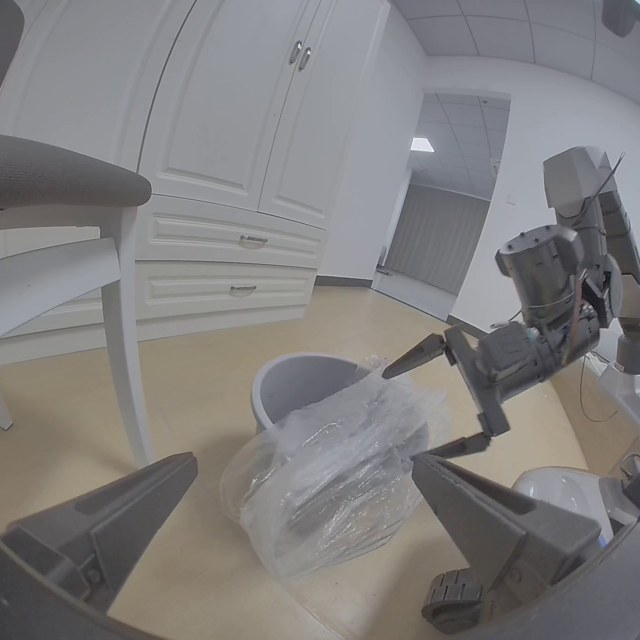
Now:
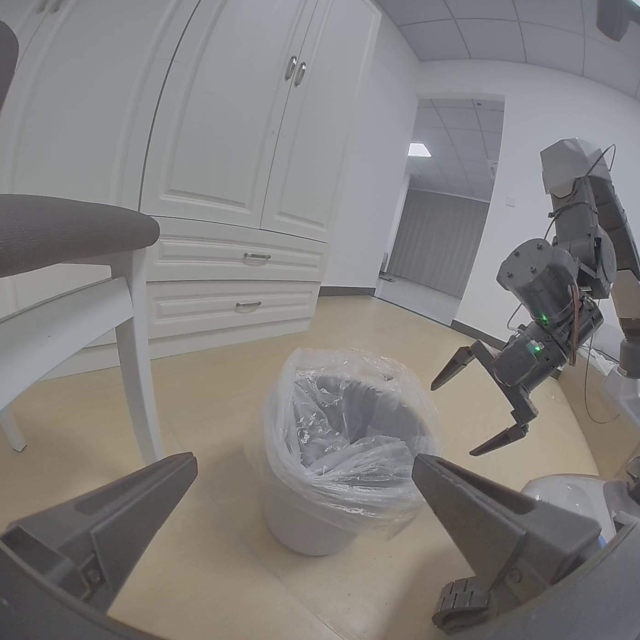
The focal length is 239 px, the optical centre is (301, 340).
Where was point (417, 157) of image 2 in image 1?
[420, 151]
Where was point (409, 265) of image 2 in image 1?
[407, 259]
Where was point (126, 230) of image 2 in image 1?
[117, 184]
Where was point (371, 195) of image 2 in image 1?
[371, 186]
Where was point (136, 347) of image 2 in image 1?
[121, 313]
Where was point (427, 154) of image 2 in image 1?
[430, 149]
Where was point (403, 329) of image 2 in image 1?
[398, 322]
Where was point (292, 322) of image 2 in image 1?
[287, 308]
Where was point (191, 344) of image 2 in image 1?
[183, 327]
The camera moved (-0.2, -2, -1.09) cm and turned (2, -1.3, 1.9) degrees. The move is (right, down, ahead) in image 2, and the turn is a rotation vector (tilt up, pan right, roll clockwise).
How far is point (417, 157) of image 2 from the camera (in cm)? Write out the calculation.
Match in image 1: (420, 151)
Lens distortion: too large to triangulate
Estimated depth ≈ 406.8 cm
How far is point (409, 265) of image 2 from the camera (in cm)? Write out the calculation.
Match in image 1: (407, 259)
Lens distortion: too large to triangulate
Estimated depth ≈ 585.4 cm
